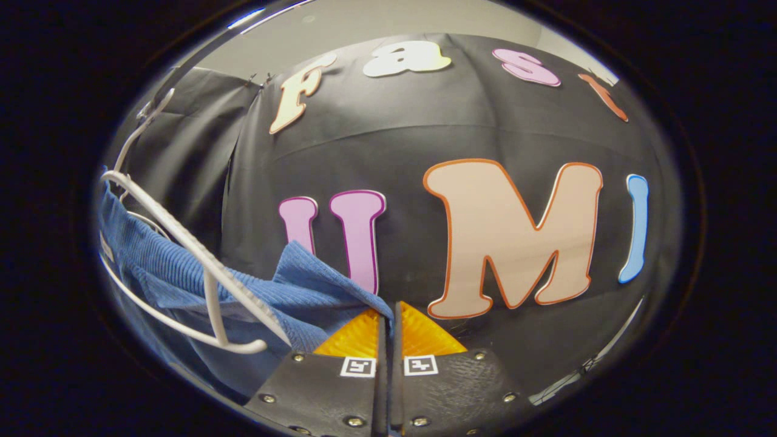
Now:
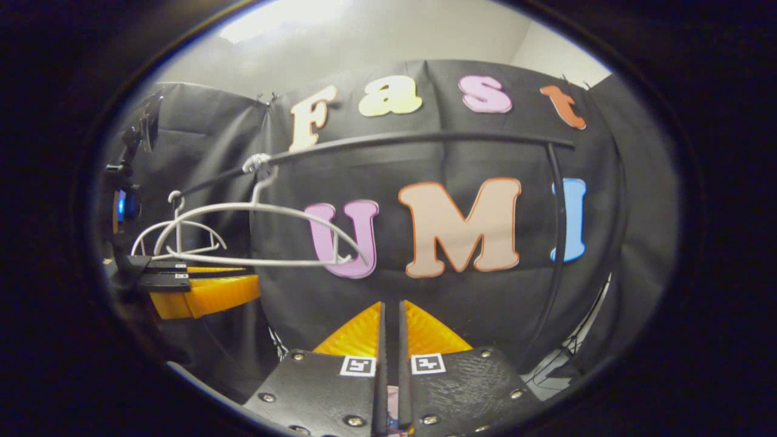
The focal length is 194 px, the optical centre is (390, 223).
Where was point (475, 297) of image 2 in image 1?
[524, 341]
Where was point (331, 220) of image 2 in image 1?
[312, 221]
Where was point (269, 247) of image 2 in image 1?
[240, 254]
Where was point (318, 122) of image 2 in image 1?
[308, 90]
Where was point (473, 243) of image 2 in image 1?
[542, 266]
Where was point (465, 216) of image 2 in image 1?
[536, 219]
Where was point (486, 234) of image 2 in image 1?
[561, 251]
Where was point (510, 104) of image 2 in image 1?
[558, 80]
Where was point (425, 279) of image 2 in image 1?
[459, 321]
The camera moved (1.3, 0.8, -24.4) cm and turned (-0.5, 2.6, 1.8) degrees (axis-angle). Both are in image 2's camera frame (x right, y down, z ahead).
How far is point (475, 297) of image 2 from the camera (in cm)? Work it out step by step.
Match in image 1: (524, 341)
Lens distortion: too large to triangulate
Estimated depth ≈ 51.4 cm
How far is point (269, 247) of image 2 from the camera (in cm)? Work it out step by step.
Match in image 1: (240, 254)
Lens distortion: too large to triangulate
Estimated depth ≈ 70.1 cm
